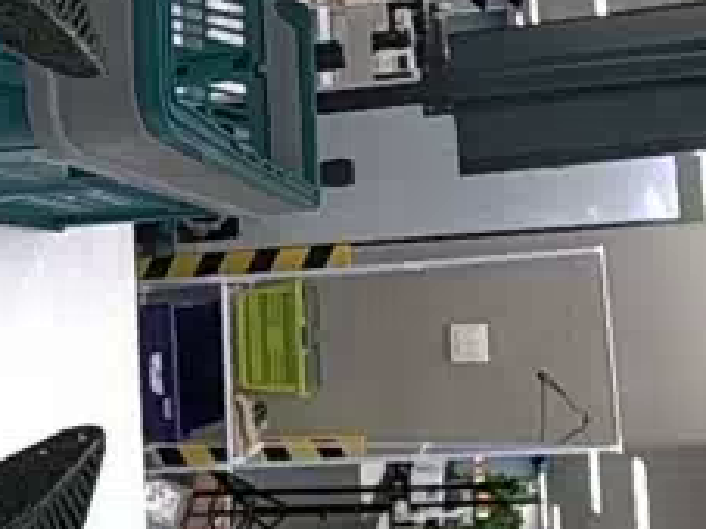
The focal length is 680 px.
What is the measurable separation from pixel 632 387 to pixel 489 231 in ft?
2.187

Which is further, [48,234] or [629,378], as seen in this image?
[629,378]

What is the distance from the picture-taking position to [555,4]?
6.749 m

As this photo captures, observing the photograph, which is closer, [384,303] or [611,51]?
[611,51]

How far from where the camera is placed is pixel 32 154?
30.0 cm

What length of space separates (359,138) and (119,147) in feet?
6.805

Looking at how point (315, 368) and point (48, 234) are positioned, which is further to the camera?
point (315, 368)

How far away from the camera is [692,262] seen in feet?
6.823

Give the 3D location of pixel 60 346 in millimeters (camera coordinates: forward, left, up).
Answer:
(620, 264, -74)

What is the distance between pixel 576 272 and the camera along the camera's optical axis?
7.020 ft

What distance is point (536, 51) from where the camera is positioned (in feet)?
4.855

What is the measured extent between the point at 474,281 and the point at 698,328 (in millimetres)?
708

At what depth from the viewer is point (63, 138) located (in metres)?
0.280

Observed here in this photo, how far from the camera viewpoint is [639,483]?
12.492 feet

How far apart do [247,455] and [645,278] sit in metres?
1.350

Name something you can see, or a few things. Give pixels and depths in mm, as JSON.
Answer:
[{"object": "crate", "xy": [79, 110], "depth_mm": 277}]

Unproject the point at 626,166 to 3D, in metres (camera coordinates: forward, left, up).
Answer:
(2.170, -0.895, 0.321)

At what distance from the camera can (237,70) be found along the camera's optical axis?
602 millimetres
